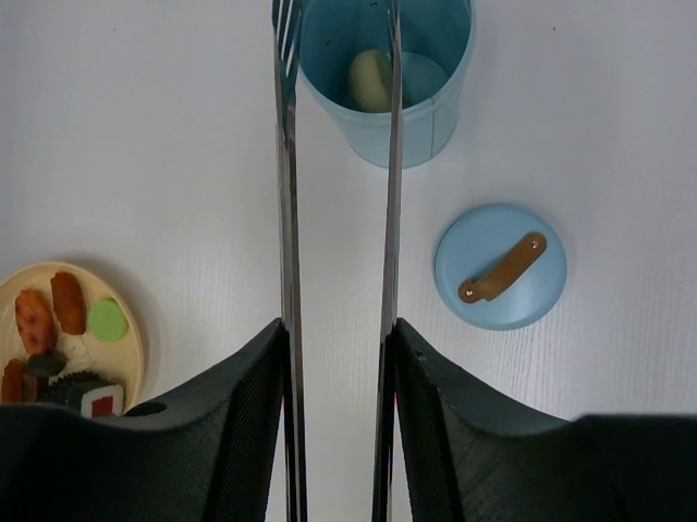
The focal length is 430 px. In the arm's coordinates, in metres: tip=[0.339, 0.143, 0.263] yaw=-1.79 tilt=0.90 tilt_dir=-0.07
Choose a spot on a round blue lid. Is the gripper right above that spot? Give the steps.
Round blue lid: at (475, 247)
Going straight down, the gripper lands at: (392, 291)
Offset right in the picture: about 0.071 m
Offset up in the picture: about 0.038 m
Picture right, in the arm's axes = (cos(yaw), sin(yaw)) = (cos(-1.79), sin(-1.79)) = (-0.217, -0.976)
Picture up, in the arm's axes = (-sin(yaw), cos(yaw)) = (0.976, -0.217)
Move = offset right * picture right + offset up * picture up = 0.071 * (-0.217, -0.976) + 0.038 * (0.976, -0.217) = (0.022, -0.078) m
New position = tip + move = (0.339, 0.143) + (0.022, -0.078) = (0.361, 0.065) m
Length of the move = sqrt(0.022^2 + (-0.078)^2) = 0.081 m
Lined up (within 0.02 m)? 0.081 >= 0.02, so no
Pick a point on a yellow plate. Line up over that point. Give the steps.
Yellow plate: at (117, 361)
Going straight down, the gripper lands at: (392, 291)
Offset right in the picture: about -0.286 m
Offset up in the picture: about -0.077 m
Picture right, in the arm's axes = (cos(yaw), sin(yaw)) = (cos(-1.79), sin(-1.79)) = (-0.217, -0.976)
Picture up, in the arm's axes = (-sin(yaw), cos(yaw)) = (0.976, -0.217)
Move = offset right * picture right + offset up * picture up = -0.286 * (-0.217, -0.976) + (-0.077) * (0.976, -0.217) = (-0.013, 0.296) m
New position = tip + move = (0.339, 0.143) + (-0.013, 0.296) = (0.326, 0.439) m
Length of the move = sqrt((-0.013)^2 + 0.296^2) = 0.296 m
Already lined up (within 0.02 m)? 0.296 >= 0.02, so no
